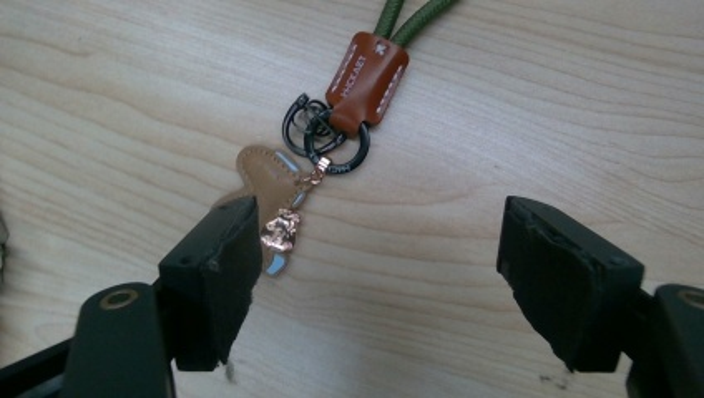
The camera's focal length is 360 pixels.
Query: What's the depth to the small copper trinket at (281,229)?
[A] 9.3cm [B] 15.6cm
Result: B
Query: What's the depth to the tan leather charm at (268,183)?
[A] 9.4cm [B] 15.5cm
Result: B
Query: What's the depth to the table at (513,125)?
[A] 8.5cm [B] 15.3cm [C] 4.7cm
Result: B
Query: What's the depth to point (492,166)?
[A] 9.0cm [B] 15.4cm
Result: B
